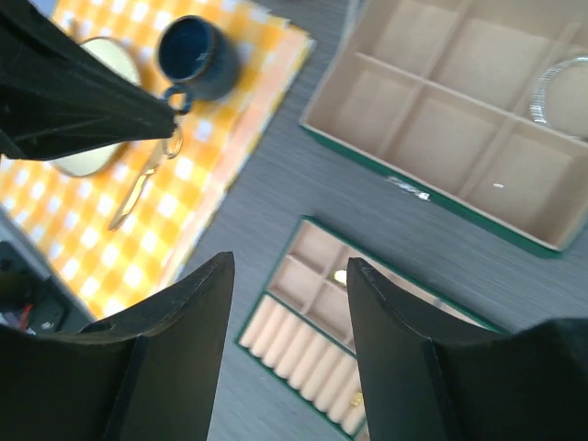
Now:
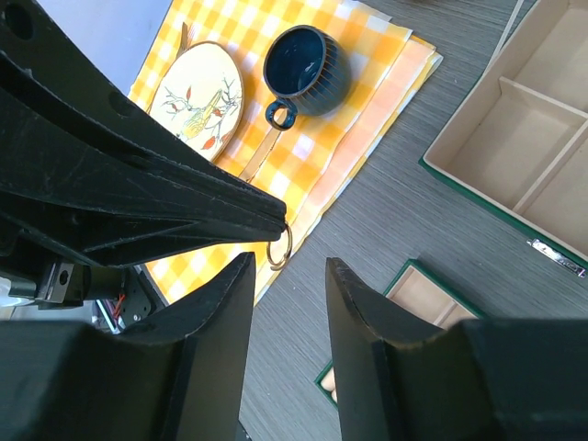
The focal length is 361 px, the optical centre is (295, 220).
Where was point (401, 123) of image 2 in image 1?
[288, 101]
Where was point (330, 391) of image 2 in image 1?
[249, 348]
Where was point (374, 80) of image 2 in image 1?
[259, 64]
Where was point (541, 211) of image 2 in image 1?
[401, 160]
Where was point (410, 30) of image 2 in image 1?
[287, 20]
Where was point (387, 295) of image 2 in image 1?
[289, 251]
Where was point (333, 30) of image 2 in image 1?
[221, 22]
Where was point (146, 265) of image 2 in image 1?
[54, 268]
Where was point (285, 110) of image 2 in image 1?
[181, 95]
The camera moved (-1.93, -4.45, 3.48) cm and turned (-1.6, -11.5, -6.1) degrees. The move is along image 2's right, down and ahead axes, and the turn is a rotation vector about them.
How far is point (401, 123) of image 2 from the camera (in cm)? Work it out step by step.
In image 1: (288, 101)
Lens distortion: small
Corrected for the turn = (288, 101) rotated by (1.6, 11.5, 6.1) degrees = (375, 91)
Disparity in y = 91 - 123 = -32 px
Pixels from centre = 91 - 220 = -129 px
Depth = (focal length * move down - pixels from centre * move ahead) / disparity = (361 * (-4.45) - (-129) * 3.48) / (-32) = (-1606.45 - (-448.92)) / (-32) = -1157.53 / (-32) = 36.2 cm
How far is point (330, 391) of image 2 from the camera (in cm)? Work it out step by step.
In image 1: (249, 348)
Lens distortion: small
Corrected for the turn = (249, 348) rotated by (1.6, 11.5, 6.1) degrees = (309, 334)
Disparity in y = 334 - 391 = -57 px
Pixels from centre = 334 - 220 = 114 px
Depth = (focal length * move down - pixels from centre * move ahead) / disparity = (361 * (-4.45) - 114 * 3.48) / (-57) = (-1606.45 - 396.72) / (-57) = -2003.17 / (-57) = 35.1 cm
